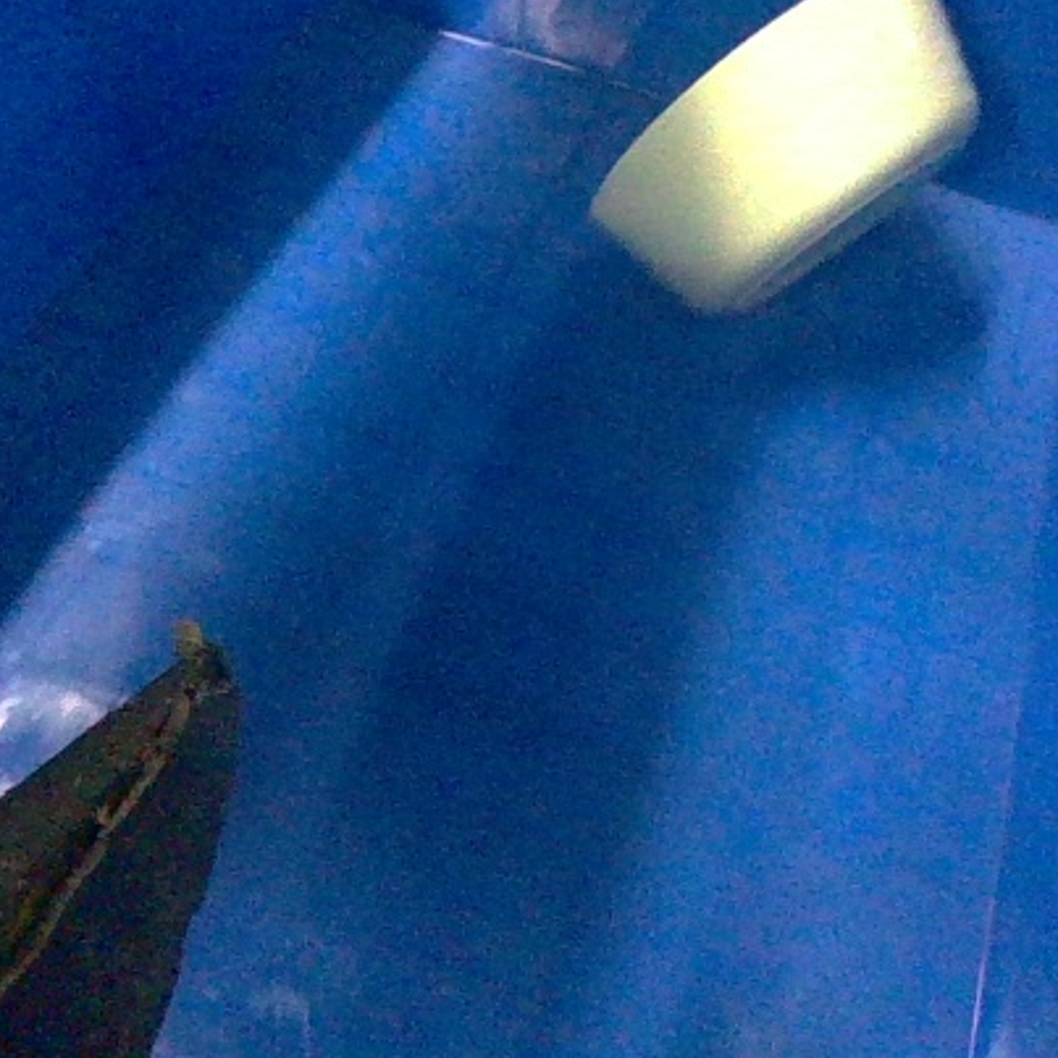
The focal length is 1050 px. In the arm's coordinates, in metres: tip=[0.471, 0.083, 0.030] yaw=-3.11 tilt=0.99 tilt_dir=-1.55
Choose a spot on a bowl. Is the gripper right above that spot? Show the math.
Bowl: pixel (794, 129)
Going straight down, the gripper lands at: (606, 855)
Error right in the image ≈ 0.046 m
Error up in the image ≈ 0.175 m
Image right, in the arm's axes = (cos(yaw), sin(yaw)) = (cos(-3.11), sin(-3.11)) = (-1.000, -0.032)
Image up, in the arm's axes = (-sin(yaw), cos(yaw)) = (0.032, -1.000)
Move = error right × image right + error up × image up = 0.046 × (-1.000, -0.032) + 0.175 × (0.032, -1.000) = (-0.040, -0.176) m
New position = tip + move = (0.471, 0.083) + (-0.040, -0.176) = (0.431, -0.093) m
Length of the move = √((-0.040)² + (-0.176)²) = 0.180 m
Lined up (within 0.02 m)? 0.180 ≥ 0.02, so no
